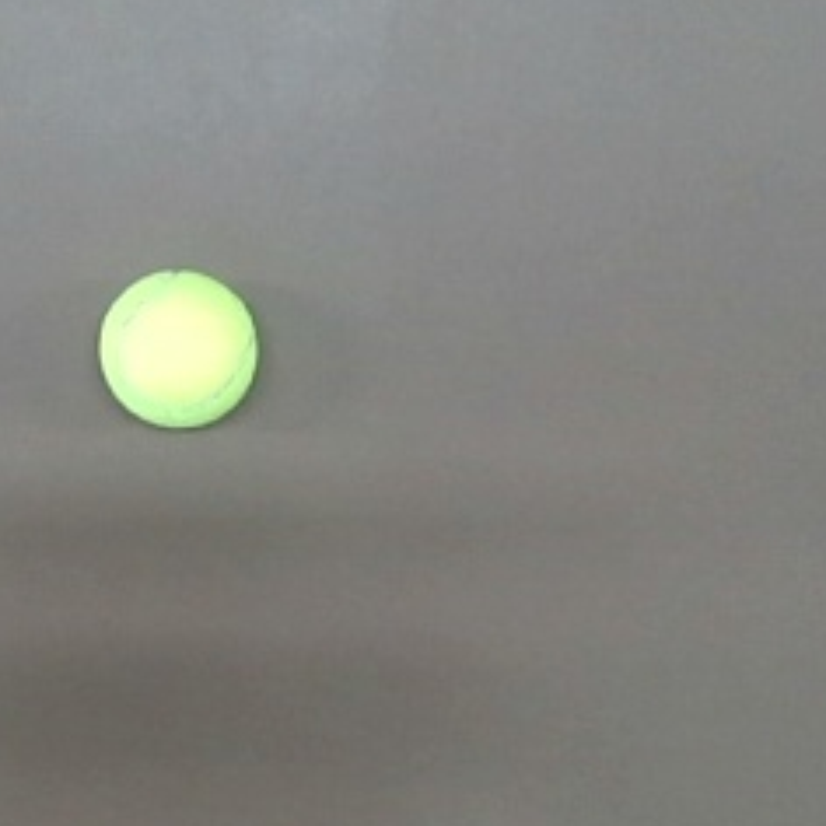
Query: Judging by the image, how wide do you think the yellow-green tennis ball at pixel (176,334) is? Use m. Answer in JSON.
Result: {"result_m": 0.065}
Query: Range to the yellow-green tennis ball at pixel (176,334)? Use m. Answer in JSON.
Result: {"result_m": 0.552}
